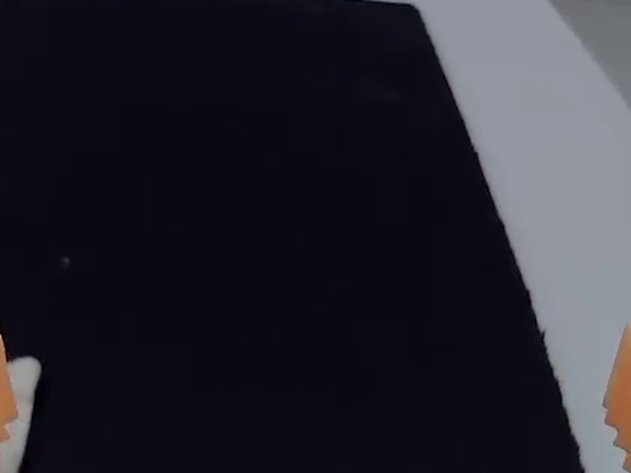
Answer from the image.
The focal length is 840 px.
Question: What is the depth value of the spot at pixel (354, 44) in cm? Roughly is fine. Number only.
Answer: 66

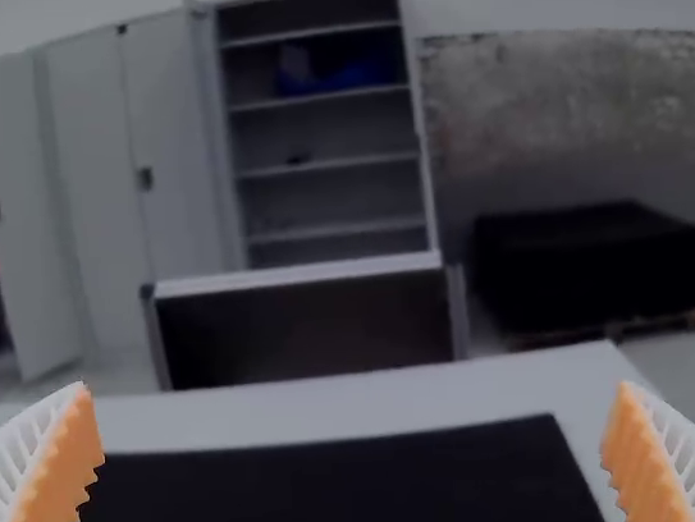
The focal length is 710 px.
Question: What is the depth value of the spot at pixel (63, 78) in cm? Roughly is fine. Number only.
Answer: 342

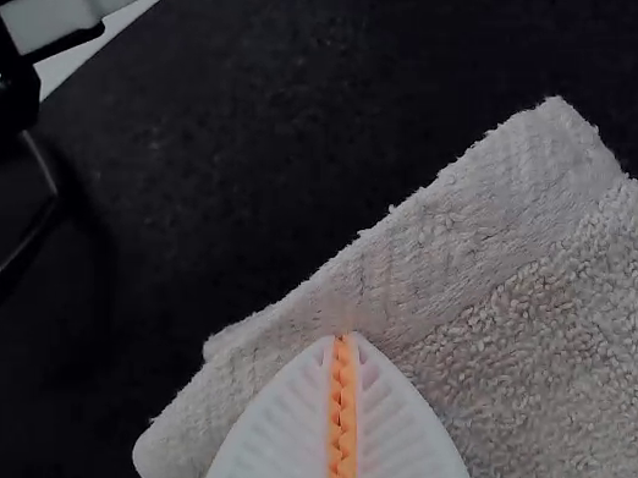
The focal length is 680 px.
Question: What is the depth value of the spot at pixel (172, 380) in cm? Roughly is fine. Number only.
Answer: 24

